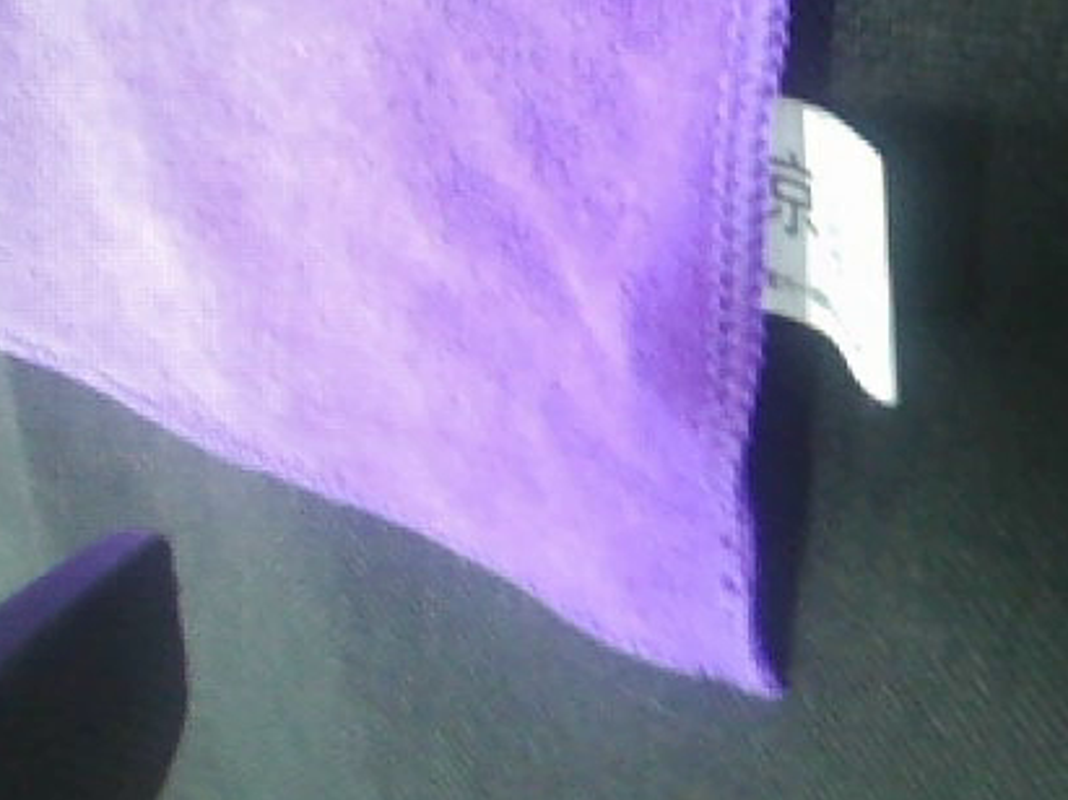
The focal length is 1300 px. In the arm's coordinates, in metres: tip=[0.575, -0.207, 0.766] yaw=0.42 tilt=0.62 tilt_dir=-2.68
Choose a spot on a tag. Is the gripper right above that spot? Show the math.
Tag: pixel (838, 250)
Where the gripper would land: (821, 476)
Gap right in the image ~ 0.001 m
Gap up in the image ~ 0.028 m
Image right, in the arm's axes = (cos(yaw), sin(yaw)) = (cos(0.42), sin(0.42)) = (0.913, 0.408)
Image up, in the arm's axes = (-sin(yaw), cos(yaw)) = (-0.408, 0.913)
Move = gap right * image right + gap up * image up = 0.001 * (0.913, 0.408) + 0.028 * (-0.408, 0.913) = (-0.011, 0.026) m
New position = tip + move = (0.575, -0.207) + (-0.011, 0.026) = (0.564, -0.181) m
Length of the move = sqrt((-0.011)**2 + 0.026**2) = 0.028 m
Lined up (within 0.02 m)? 0.028 >= 0.02, so no
